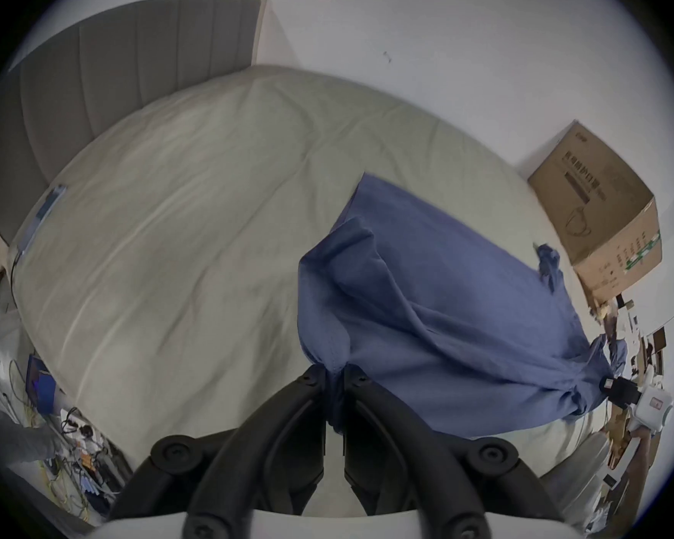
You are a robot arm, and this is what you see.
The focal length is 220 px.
**Question:** Say which is more distant from the camera: the cloth at x=445, y=308 or pixel x=289, y=182.
**Answer:** Pixel x=289, y=182

